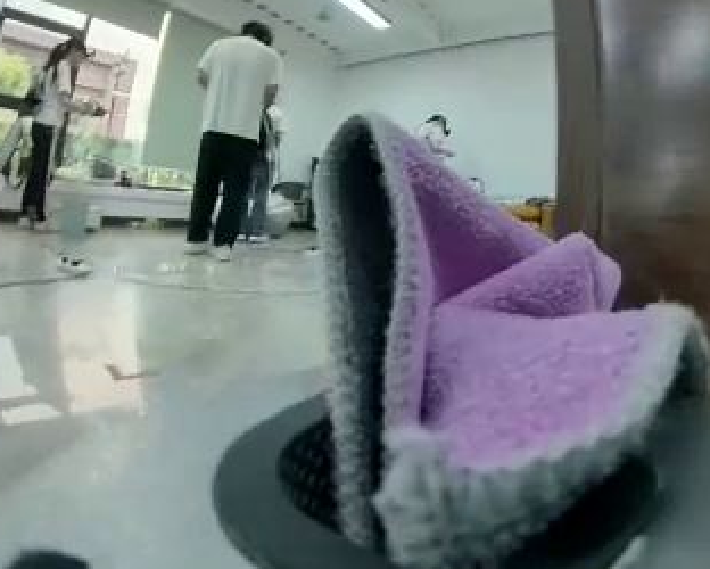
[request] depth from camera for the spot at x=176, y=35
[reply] 321.8 cm
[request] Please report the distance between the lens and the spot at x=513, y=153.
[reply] 360.4 cm
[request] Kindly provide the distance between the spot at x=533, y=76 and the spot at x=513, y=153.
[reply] 101.9 cm
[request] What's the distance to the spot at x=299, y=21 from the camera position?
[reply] 385.9 cm
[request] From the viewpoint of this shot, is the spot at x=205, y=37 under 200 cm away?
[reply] No
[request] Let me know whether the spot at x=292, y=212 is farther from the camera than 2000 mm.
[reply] Yes
